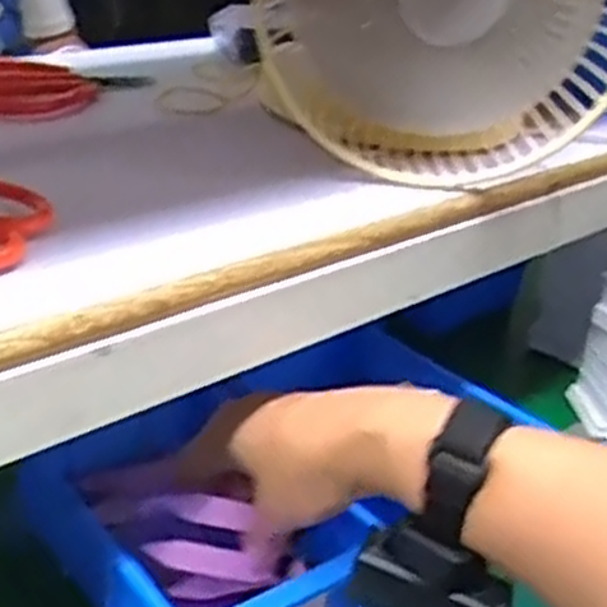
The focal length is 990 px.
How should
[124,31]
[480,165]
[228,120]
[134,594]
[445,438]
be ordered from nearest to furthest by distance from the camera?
[445,438] < [134,594] < [480,165] < [228,120] < [124,31]

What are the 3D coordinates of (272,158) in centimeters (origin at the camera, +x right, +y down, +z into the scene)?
(-1.8, -8.4, 57.2)

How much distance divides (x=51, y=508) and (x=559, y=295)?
1.558 ft

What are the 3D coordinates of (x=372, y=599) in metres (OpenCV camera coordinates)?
(0.030, 0.129, 0.440)

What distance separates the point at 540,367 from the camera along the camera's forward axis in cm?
86.5

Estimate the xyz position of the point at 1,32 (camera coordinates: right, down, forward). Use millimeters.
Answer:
(-322, -289, 1045)

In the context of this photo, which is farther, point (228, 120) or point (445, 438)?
point (228, 120)

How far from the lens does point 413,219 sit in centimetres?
48.8

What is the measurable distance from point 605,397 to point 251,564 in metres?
0.34

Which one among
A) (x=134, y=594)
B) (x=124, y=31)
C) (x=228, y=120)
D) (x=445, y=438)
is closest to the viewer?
(x=445, y=438)

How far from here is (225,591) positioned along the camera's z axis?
53.3 cm

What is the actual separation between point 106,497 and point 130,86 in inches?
9.88

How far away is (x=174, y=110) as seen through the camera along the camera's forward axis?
1.947ft

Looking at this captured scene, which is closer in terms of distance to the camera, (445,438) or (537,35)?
(445,438)

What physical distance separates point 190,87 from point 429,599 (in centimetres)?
35.6

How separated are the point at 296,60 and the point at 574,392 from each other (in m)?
0.39

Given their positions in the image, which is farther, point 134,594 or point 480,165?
point 480,165

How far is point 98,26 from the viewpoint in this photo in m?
1.23

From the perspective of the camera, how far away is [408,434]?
43.5 cm

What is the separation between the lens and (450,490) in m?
0.42

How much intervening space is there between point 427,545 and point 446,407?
2.34 inches

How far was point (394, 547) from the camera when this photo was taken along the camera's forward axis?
0.44 metres

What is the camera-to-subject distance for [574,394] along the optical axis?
0.78 metres
